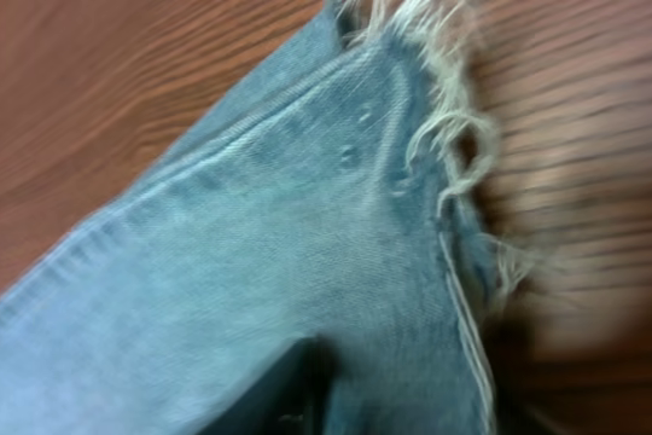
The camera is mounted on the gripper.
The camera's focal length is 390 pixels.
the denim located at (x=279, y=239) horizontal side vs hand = Left.
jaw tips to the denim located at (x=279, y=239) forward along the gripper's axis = 0.039 m.
